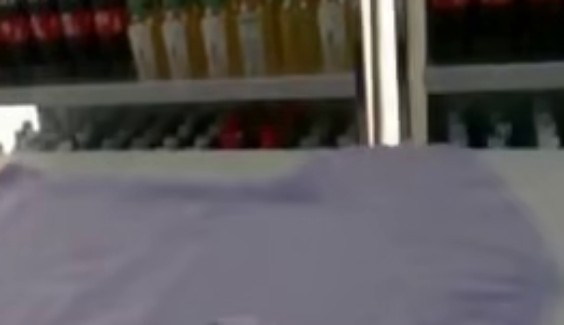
Input: does the camera sit more than 90 cm from the spot at pixel <222, 317>
Output: nope
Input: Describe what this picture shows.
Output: Pale purple fabric fills the lower part of the view, with shelves of bottled drinks and an upright post behind it.
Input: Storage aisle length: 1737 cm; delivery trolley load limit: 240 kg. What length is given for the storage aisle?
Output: 1737 cm
Input: How far into the scene is the spot at pixel <9, 196>, counting from the camera? Report lengths in cm. Round it.
Output: Approximately 70 cm.
Input: Along the viewing direction, how far away is the spot at pixel <196, 143>? Report lengths in cm. Round it.
Output: The spot at pixel <196, 143> sits about 144 cm away.
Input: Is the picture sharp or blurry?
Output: It is blurry and lacks fine detail.
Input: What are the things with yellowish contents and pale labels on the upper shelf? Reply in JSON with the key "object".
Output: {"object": "bottles"}
